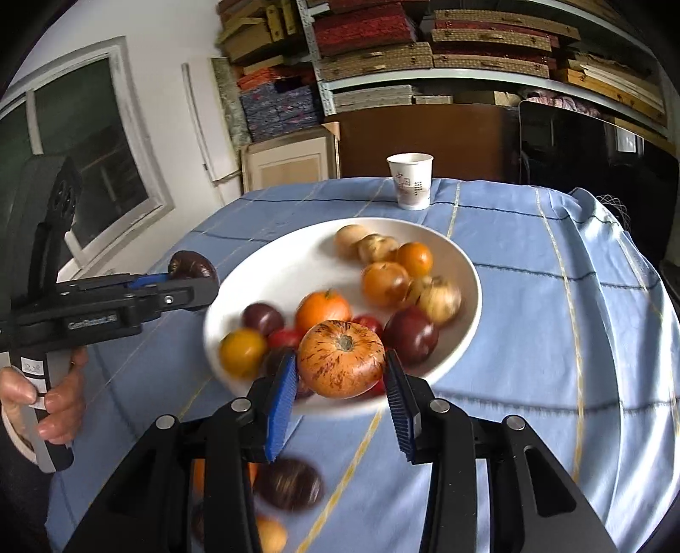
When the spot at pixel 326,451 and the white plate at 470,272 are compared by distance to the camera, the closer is the spot at pixel 326,451.
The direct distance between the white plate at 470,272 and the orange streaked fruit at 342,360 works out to 16.3 cm.
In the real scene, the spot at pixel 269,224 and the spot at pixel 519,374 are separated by 45.2 cm, point to point.
